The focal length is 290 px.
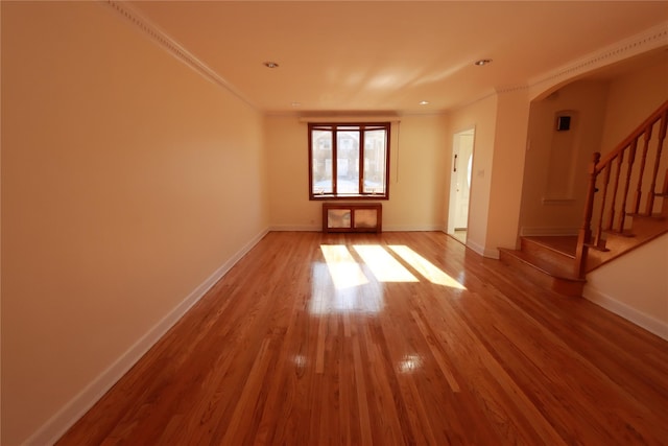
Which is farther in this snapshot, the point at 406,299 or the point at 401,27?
the point at 406,299

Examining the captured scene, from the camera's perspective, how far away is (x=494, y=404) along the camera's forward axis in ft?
5.66

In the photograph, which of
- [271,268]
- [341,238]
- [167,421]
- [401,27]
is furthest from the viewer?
[341,238]

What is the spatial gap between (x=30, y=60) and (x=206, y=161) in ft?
6.24

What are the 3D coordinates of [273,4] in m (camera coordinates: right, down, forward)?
(-0.42, -1.51, 2.01)

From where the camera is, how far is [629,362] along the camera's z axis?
211 cm

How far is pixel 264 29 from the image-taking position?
93.4 inches

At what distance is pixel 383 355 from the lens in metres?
2.19

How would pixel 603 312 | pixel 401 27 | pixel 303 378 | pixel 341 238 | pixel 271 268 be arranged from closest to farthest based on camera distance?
pixel 303 378 → pixel 401 27 → pixel 603 312 → pixel 271 268 → pixel 341 238

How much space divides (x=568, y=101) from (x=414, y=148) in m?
2.58

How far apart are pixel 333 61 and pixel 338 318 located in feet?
8.61

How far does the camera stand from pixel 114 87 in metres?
1.89

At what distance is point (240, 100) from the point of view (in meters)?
4.46

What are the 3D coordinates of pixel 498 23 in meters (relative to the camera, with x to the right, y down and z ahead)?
(1.29, -1.57, 2.29)

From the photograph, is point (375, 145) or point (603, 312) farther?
point (375, 145)

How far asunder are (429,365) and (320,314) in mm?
1084

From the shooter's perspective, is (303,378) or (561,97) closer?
(303,378)

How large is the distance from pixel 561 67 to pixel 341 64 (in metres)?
2.51

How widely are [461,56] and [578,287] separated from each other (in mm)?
2797

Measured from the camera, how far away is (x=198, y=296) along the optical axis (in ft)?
10.2

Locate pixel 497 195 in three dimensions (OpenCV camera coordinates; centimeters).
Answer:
(244, -41, 434)

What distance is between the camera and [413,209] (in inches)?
254

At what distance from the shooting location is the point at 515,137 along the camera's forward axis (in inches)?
163
